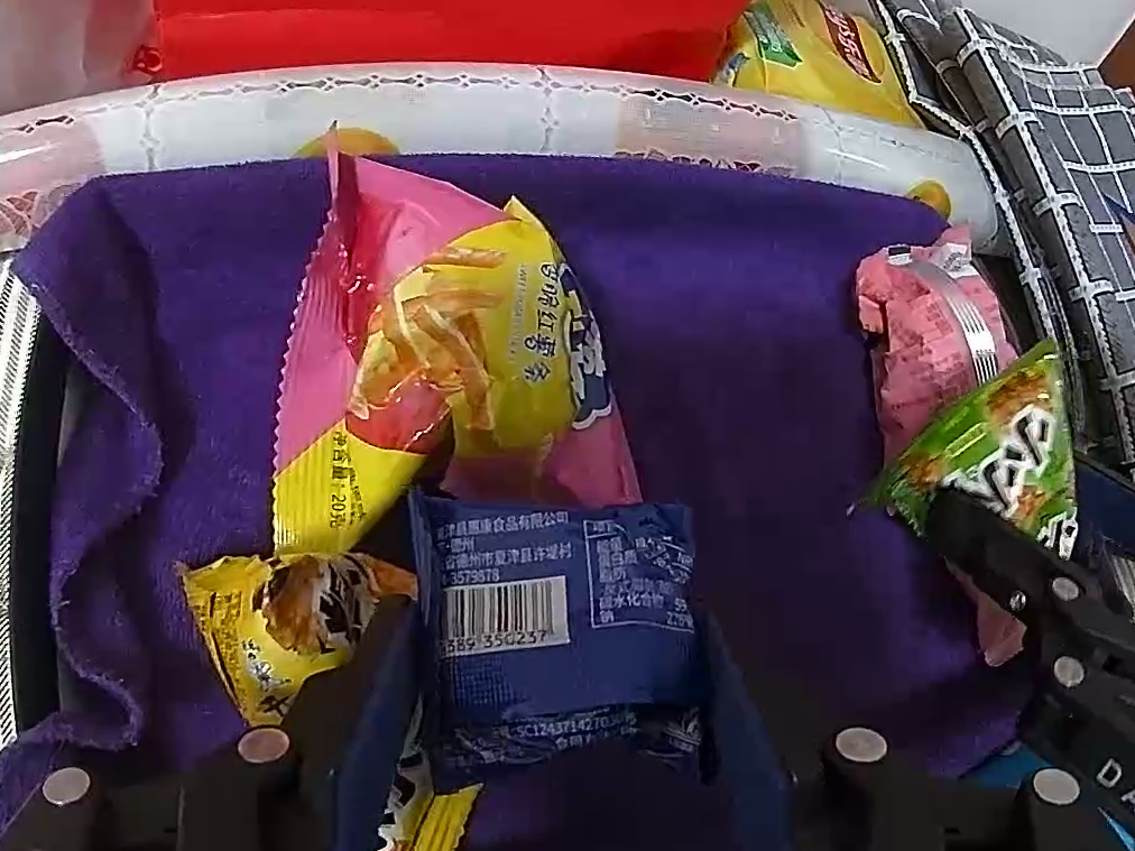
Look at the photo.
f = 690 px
[request] Is the dark blue packet at (553, 612) less than 3 centimetres wide?
[reply] no
[request] Which way sideways should the yellow packet at (795, 46) move so that it sits halfway across the photo horizontally?
[reply] left
[request] For the yellow packet at (795, 46) to end up at the dark blue packet at (553, 612), does it shift right or left?
[reply] left
[request] quick depth q: does the dark blue packet at (553, 612) need to go farther from the cam or closer to the cam to get to the yellow packet at (795, 46)?
[reply] farther
[request] If the yellow packet at (795, 46) were slid to the dark blue packet at (553, 612), which way would it move in the image, down or up?
[reply] down
[request] If the robot picked up the yellow packet at (795, 46), which way would it have to carry it in the image to reach the purple towel at (714, 278), down or up?
[reply] down
[request] Which way does the purple towel at (714, 278) need to move relative to the camera to reach the dark blue packet at (553, 612), farther or closer?
[reply] closer
